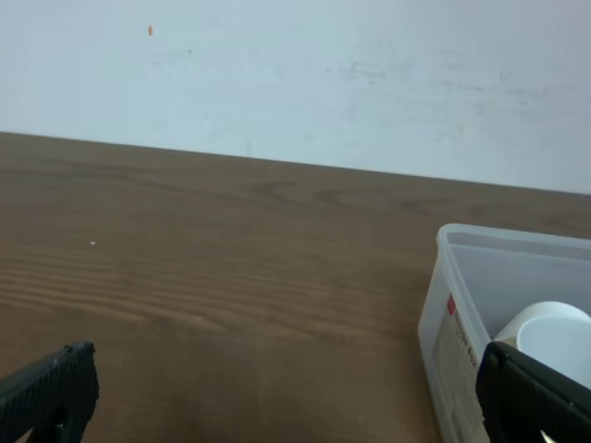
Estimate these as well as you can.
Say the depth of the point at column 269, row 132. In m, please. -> approximately 0.580 m
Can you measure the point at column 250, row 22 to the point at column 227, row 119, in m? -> approximately 0.132 m
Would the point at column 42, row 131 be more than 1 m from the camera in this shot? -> no
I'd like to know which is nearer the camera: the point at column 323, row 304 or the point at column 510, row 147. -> the point at column 323, row 304
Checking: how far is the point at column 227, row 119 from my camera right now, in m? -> approximately 0.574 m
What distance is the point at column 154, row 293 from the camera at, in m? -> approximately 0.345 m
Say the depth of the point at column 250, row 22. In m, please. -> approximately 0.512 m
